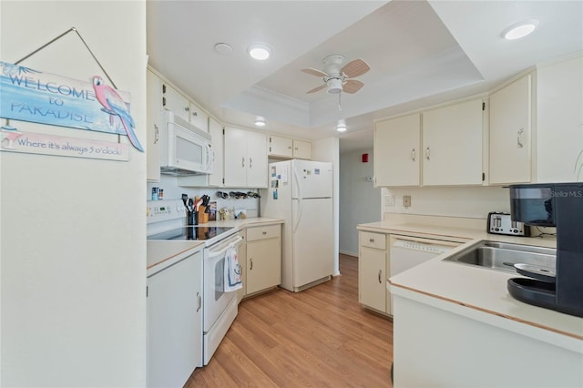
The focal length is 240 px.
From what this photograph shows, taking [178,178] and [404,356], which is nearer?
[404,356]

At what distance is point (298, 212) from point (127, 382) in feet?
7.94

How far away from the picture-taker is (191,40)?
4.58 feet

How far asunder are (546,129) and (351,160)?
3224 mm

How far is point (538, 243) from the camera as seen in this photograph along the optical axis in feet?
5.37

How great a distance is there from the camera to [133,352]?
2.19ft

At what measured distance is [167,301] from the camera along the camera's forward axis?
131 cm

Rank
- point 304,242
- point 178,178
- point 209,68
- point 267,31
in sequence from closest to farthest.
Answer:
point 267,31 < point 209,68 < point 178,178 < point 304,242

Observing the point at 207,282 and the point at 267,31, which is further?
the point at 207,282

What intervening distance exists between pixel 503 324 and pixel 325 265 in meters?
2.72

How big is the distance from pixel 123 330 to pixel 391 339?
82.5 inches

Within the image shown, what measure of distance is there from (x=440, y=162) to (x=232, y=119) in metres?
2.26

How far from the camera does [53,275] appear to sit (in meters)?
0.55

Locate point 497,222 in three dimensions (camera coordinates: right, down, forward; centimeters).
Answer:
(178, 25, 205)

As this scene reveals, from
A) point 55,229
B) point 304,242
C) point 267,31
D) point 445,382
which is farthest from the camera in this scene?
point 304,242

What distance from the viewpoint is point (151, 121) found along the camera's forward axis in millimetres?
1631

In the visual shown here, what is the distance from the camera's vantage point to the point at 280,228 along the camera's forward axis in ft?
10.1

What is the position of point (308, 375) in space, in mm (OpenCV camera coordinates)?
(115, 1242, 1620)

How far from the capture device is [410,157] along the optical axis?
2508 millimetres

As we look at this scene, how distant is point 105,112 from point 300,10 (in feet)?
3.29

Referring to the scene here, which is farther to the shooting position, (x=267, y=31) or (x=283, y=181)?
(x=283, y=181)

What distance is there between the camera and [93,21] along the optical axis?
603 millimetres

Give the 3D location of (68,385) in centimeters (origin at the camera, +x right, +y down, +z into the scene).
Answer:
(-54, 46, 57)
